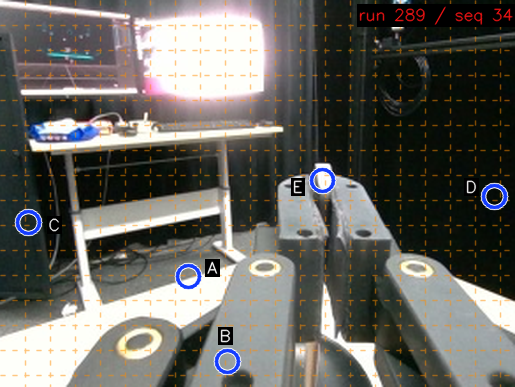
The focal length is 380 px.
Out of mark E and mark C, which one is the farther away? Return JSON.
{"answer": "mark C"}

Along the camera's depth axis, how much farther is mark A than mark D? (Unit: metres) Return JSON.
{"answer_m": 0.68}

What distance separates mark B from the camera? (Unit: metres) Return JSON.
{"answer_m": 0.05}

